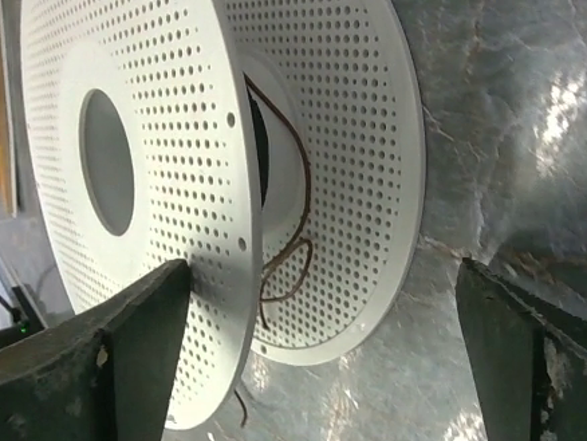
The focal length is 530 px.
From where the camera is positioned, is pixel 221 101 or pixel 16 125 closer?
pixel 221 101

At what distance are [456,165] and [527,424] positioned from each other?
3.06 inches

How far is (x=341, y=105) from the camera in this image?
0.610ft

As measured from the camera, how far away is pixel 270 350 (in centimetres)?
25.2

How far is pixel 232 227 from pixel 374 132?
70 mm

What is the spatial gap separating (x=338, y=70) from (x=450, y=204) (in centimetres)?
6.4

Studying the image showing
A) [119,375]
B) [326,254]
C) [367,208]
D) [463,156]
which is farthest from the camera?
[326,254]

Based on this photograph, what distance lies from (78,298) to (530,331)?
21.7cm

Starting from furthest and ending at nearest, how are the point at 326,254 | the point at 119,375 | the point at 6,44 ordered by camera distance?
the point at 6,44
the point at 326,254
the point at 119,375

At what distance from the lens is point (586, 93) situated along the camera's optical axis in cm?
12.0

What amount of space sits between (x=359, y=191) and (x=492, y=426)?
92 millimetres

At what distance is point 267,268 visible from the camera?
0.239 metres

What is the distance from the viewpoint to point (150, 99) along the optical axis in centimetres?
15.4

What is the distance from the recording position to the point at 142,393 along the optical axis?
0.377 ft

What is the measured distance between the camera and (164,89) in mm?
146

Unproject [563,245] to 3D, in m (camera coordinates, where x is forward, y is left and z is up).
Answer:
(0.132, -0.070, -0.007)

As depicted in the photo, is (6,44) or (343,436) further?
(6,44)

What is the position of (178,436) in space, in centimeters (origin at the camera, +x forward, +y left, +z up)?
(37.1, 7.9, -15.0)

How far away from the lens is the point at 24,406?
0.236 ft

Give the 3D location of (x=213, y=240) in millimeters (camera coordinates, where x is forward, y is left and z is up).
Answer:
(140, 21, -5)

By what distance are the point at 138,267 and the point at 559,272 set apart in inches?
5.35

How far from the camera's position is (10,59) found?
0.547 meters

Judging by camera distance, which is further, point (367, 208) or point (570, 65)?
point (367, 208)
